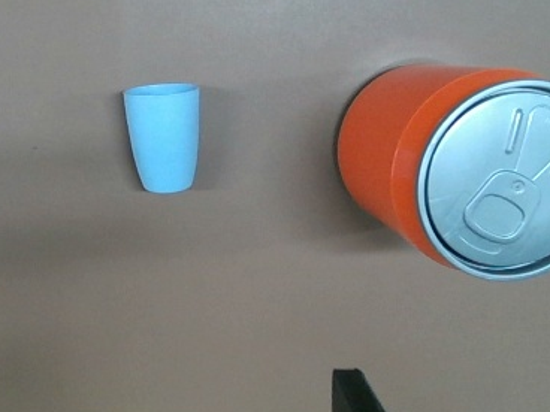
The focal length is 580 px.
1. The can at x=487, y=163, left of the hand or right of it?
Right
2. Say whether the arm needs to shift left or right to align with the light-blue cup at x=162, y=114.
Left
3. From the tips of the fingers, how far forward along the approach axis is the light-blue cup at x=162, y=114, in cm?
Approx. 42.1 cm
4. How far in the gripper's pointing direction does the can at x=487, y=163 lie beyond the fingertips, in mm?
Approx. 291 mm
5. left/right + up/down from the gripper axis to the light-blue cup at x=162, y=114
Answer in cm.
Left: 2.4 cm; up: 6.6 cm
